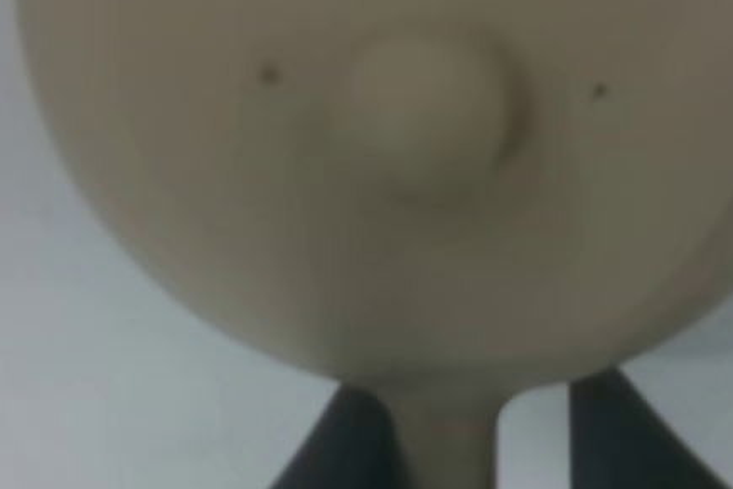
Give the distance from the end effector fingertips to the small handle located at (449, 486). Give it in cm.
It measures 1.2cm.
